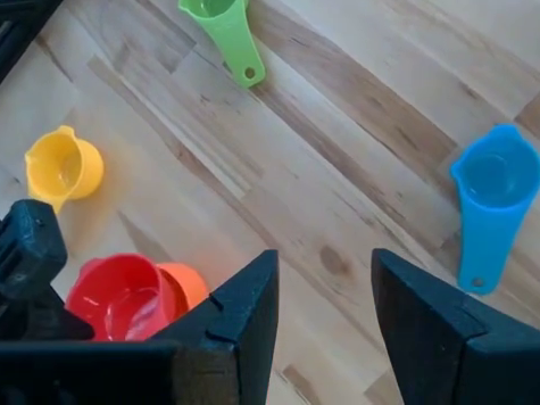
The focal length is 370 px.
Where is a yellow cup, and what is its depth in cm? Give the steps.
Position in the image: (64, 160)
Endpoints: (34, 143), (86, 196)
Size in pixels = sqrt((86 - 34)**2 + (196 - 143)**2) = 74 px
True size ~ 7.5 cm
Distance from the camera = focal length * true size / size in pixels = 370 * 7.5 / 74 = 37.5 cm
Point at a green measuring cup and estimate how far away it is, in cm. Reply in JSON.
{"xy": [217, 13], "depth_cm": 38.5}
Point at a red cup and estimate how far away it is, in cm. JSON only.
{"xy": [126, 298], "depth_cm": 32.9}
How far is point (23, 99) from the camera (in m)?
0.445
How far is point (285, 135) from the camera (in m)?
0.363
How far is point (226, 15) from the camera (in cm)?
34.7
